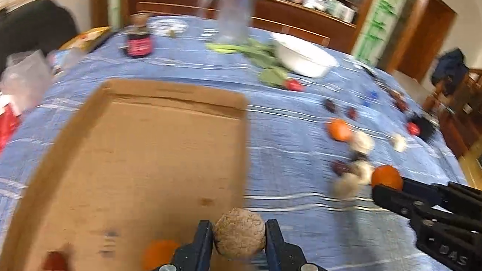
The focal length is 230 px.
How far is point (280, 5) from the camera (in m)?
0.788
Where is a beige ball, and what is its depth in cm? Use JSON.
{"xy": [238, 233], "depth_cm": 11.0}
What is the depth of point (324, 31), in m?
0.849
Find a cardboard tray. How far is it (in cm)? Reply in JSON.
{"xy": [150, 158], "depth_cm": 23.5}
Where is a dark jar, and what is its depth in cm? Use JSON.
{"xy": [138, 37], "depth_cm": 35.1}
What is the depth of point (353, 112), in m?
0.375
